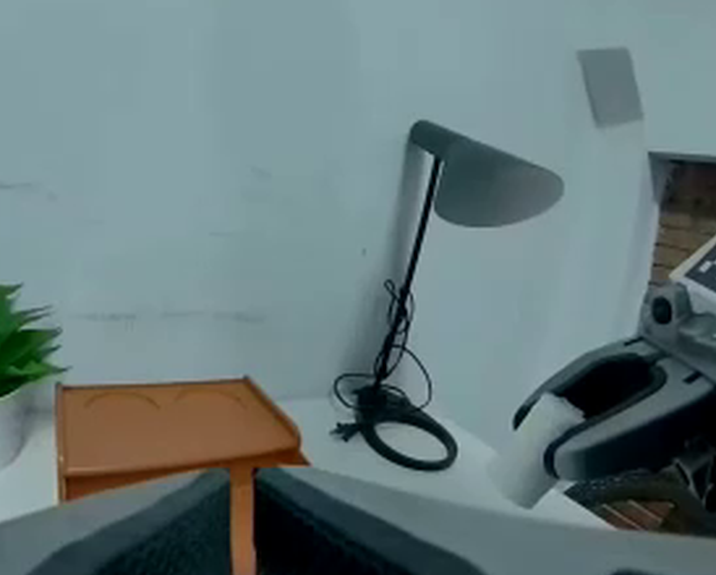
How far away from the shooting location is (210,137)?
0.458 metres

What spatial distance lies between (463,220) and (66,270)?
19.72 inches

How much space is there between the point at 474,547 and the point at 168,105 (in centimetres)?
50.3

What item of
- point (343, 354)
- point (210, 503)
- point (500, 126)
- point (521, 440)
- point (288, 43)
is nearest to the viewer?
point (210, 503)

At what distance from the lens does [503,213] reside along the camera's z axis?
499 mm

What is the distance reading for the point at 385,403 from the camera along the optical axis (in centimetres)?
67.2

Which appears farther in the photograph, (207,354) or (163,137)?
(207,354)

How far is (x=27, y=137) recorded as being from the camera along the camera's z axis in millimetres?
316

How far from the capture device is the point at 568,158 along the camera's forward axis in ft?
3.514

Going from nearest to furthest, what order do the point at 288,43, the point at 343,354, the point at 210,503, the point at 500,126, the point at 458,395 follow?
the point at 210,503
the point at 288,43
the point at 343,354
the point at 500,126
the point at 458,395

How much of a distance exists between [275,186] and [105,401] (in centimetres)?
35.8

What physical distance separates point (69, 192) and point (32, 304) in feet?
0.477

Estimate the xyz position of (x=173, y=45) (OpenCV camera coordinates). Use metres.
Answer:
(-0.208, -0.301, 0.398)

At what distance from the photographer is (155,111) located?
40.5cm

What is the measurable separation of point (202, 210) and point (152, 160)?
0.091 meters

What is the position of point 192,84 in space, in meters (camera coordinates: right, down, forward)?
(-0.194, -0.256, 0.425)

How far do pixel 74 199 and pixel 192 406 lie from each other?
0.281 meters

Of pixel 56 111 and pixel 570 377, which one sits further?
pixel 56 111

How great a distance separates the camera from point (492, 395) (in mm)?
1084

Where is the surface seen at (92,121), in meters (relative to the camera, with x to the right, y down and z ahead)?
(-0.293, -0.196, 0.360)

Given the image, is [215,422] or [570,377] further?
[215,422]

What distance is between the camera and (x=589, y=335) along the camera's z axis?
1.187m

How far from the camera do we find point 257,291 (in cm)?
55.5
